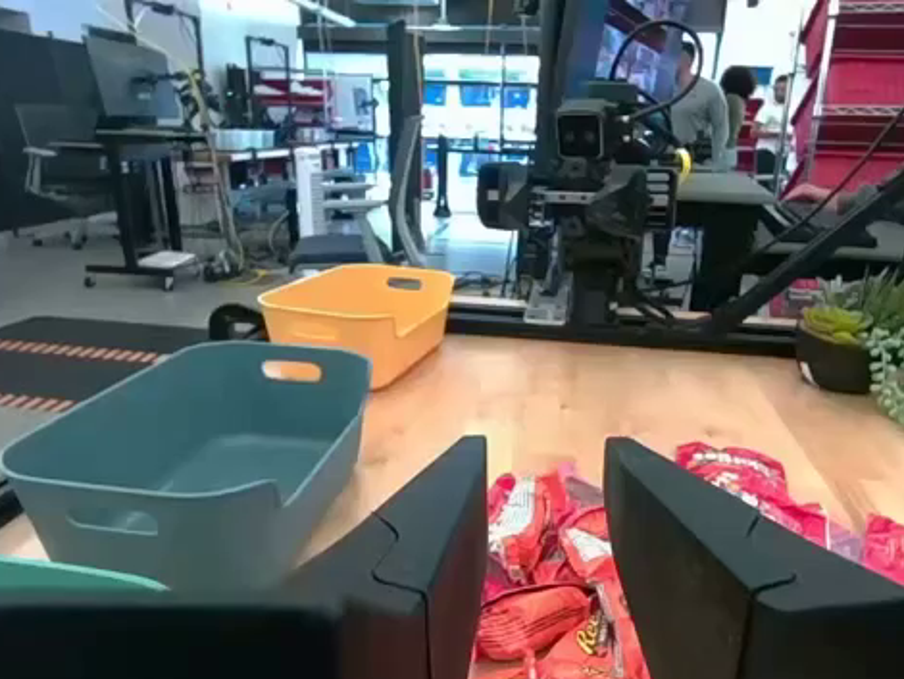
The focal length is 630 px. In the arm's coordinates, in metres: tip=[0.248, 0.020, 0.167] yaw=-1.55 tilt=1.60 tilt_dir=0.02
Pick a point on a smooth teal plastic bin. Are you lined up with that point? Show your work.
Smooth teal plastic bin: pixel (135, 506)
Going straight down, the gripper lands: below the picture
Error right in the picture ≈ -0.174 m
Error up in the picture ≈ 0.145 m
Picture right, in the arm's axes = (cos(yaw), sin(yaw)) = (cos(-1.55), sin(-1.55)) = (0.021, -1.000)
Picture up, in the arm's axes = (-sin(yaw), cos(yaw)) = (1.000, 0.021)
Move = error right × picture right + error up × picture up = -0.174 × (0.021, -1.000) + 0.145 × (1.000, 0.021) = (0.141, 0.177) m
Target = tip + move = (0.248, 0.020) + (0.141, 0.177) = (0.389, 0.197) m
Distance to move = √(0.141² + 0.177²) = 0.226 m
Lined up (within 0.02 m)? 0.226 ≥ 0.02, so no
